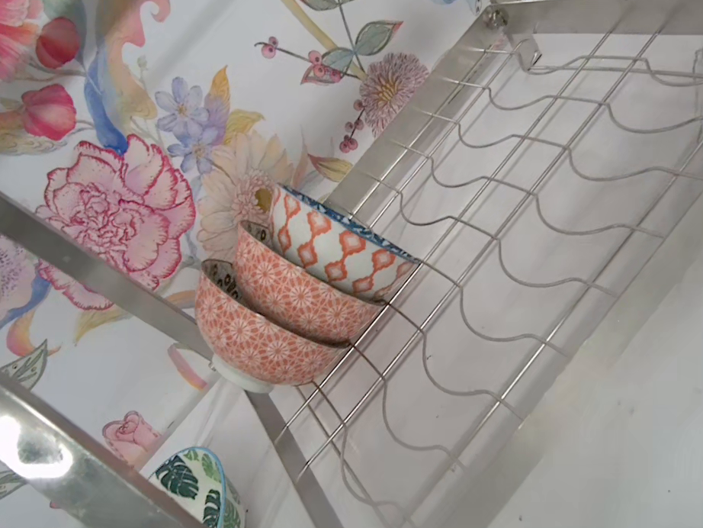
A gripper closing on the bowl near (319, 239) needs an opening of about 4.1 cm.
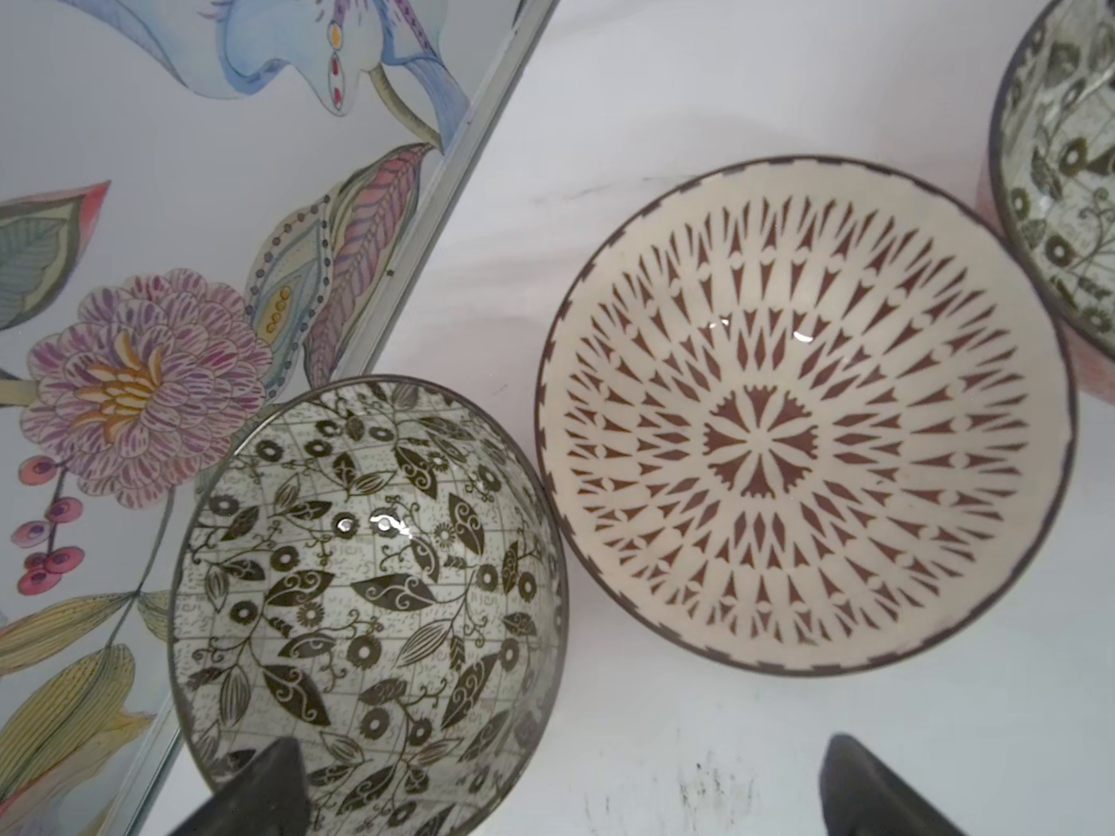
A gripper closing on the brown-patterned bowl near (804, 389) needs an opening of about 11.3 cm.
